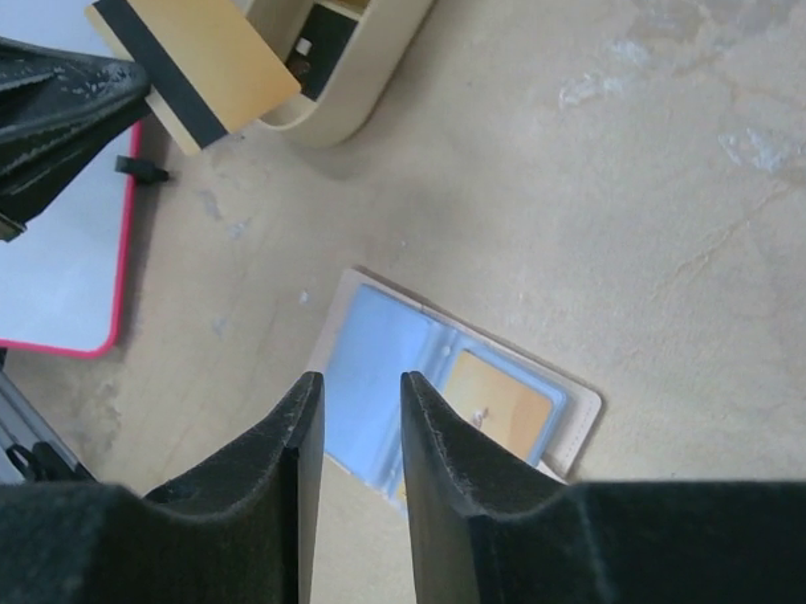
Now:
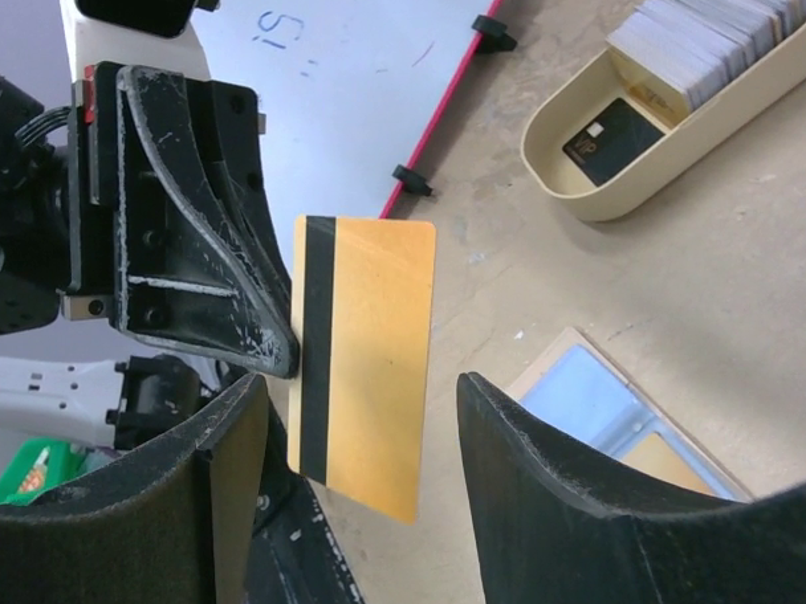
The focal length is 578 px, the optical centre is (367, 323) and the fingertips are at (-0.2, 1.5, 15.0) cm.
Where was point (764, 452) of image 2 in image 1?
[571, 327]
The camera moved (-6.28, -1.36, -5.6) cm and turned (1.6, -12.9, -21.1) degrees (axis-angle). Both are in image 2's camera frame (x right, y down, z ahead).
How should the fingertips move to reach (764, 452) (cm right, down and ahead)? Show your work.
In image 1: (571, 327)
Lens distortion: too large to triangulate
Depth ≈ 28.8 cm
Right of the camera ≈ 20.1 cm
Down from the camera ≈ 6.5 cm
From the fingertips = (right, down, depth) − fingertips = (20.1, 6.5, 28.8) − (-0.2, 1.5, 15.0) = (20.3, 5.0, 13.8) cm
Between the fingers? no
